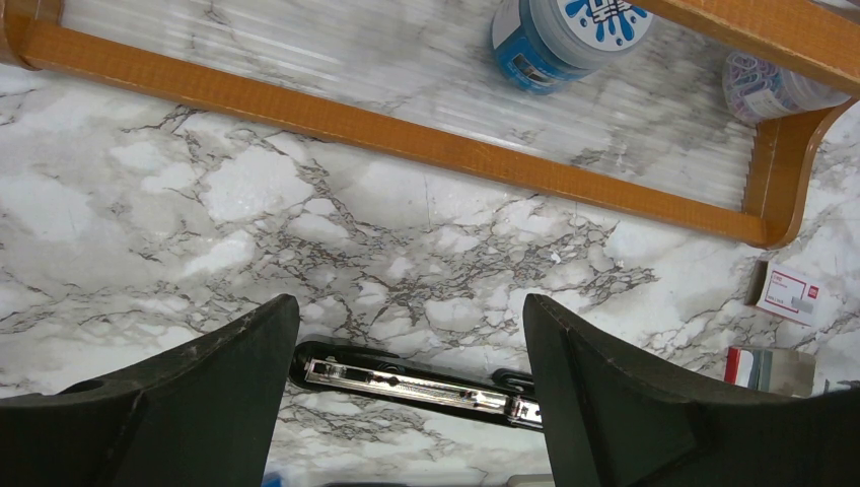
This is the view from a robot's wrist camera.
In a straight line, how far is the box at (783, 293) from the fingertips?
365 mm
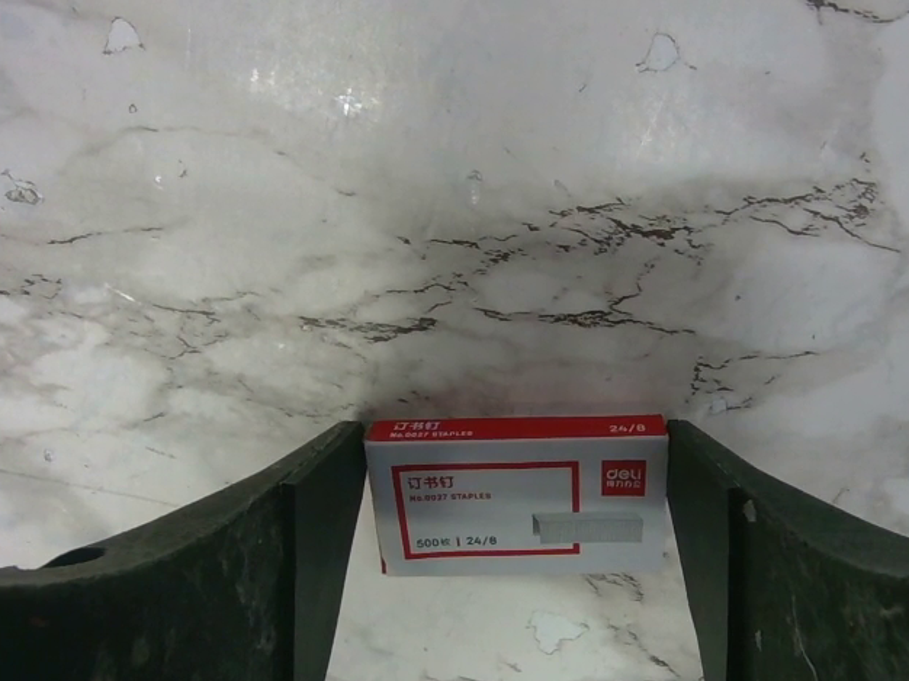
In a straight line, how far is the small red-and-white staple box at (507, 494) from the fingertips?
15 mm
